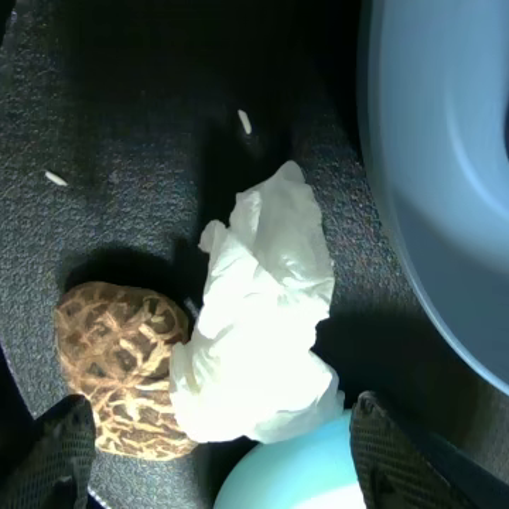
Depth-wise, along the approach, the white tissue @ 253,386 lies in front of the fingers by 2.1 cm.
